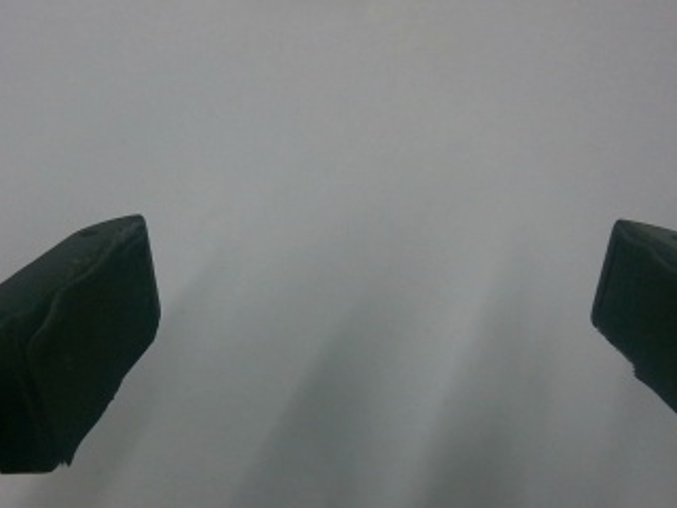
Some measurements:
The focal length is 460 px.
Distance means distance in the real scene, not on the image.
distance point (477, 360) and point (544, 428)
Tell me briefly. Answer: That's roughly 2.5 centimeters.
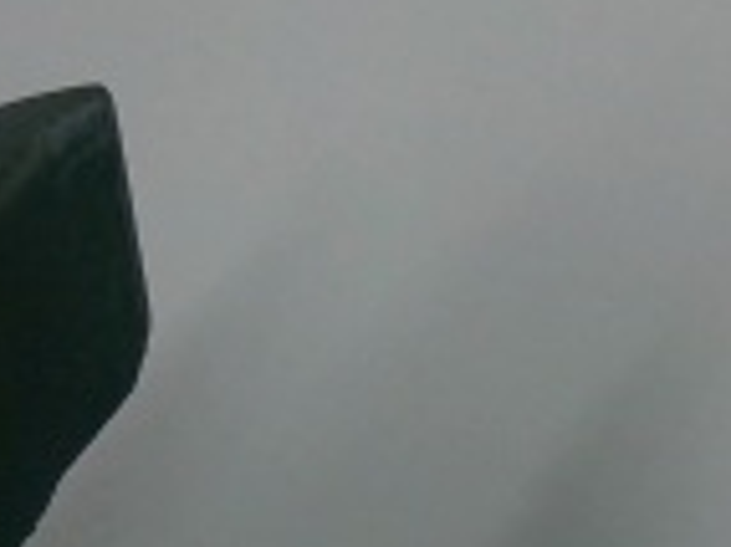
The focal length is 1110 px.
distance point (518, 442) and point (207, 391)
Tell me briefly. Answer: That's roughly 4.2 centimeters.
